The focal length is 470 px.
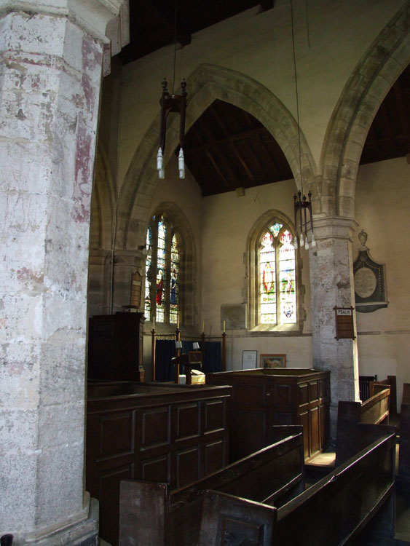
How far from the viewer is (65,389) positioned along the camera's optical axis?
2092mm

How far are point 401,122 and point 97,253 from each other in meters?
6.84

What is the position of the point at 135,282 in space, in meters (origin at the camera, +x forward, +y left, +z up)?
(9.34, 1.36, -0.19)

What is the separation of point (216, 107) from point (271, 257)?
3894 mm

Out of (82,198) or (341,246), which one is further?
(341,246)

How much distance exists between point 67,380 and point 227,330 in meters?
10.1

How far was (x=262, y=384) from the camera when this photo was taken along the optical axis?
591 centimetres

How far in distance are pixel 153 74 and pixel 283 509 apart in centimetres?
949

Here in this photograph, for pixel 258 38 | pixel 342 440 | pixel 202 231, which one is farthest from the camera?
pixel 202 231

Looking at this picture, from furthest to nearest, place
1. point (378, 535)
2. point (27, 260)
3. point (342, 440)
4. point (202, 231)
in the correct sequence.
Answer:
point (202, 231), point (342, 440), point (378, 535), point (27, 260)

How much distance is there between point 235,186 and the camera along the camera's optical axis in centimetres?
1259

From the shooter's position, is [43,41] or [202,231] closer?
[43,41]

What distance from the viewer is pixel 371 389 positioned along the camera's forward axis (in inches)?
285

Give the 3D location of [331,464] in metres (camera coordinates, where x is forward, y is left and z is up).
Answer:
(5.38, -1.44, -2.17)

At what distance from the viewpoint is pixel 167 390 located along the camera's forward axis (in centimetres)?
453

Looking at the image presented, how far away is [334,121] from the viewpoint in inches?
286

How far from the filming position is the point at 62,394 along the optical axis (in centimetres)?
208

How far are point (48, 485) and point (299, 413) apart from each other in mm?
4182

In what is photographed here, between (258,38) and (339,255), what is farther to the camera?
(258,38)

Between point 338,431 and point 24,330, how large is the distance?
3133 mm

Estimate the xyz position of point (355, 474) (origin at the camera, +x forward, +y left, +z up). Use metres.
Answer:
(2.41, -0.77, -1.02)

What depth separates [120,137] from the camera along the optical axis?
32.3 ft

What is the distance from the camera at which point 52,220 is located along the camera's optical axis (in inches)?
83.8
